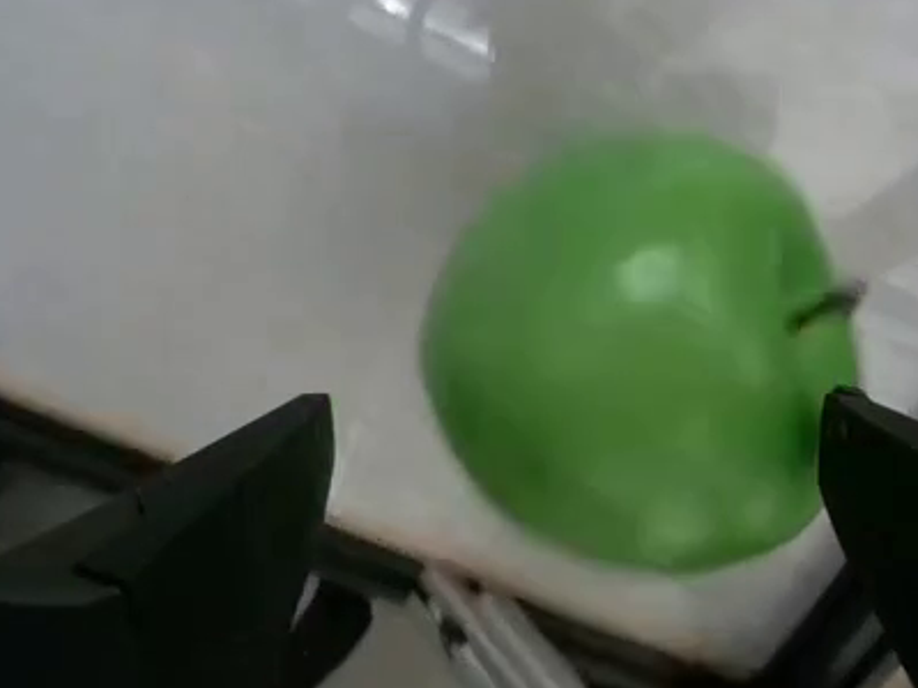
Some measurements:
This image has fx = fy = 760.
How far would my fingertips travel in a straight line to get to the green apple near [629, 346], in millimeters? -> 14
